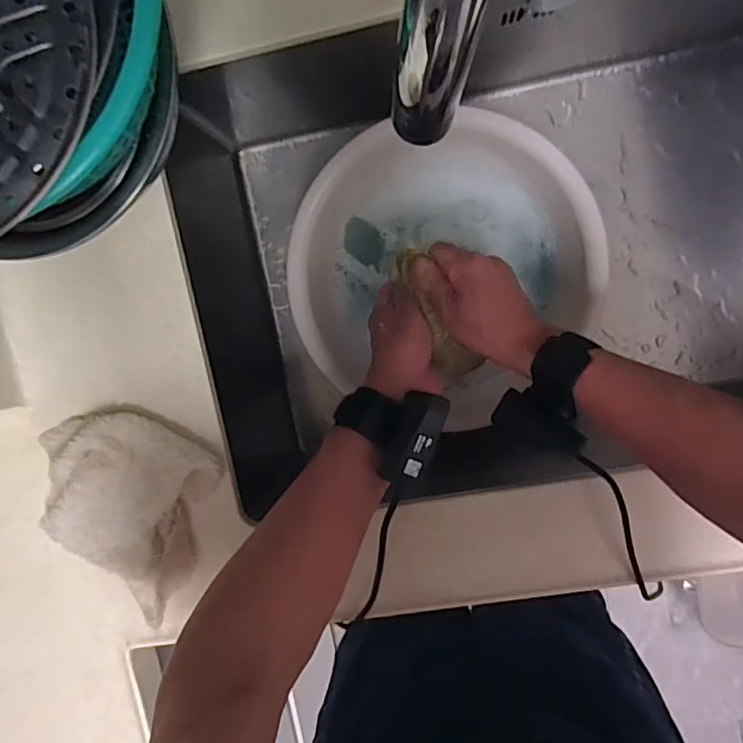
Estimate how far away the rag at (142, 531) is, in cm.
49.7
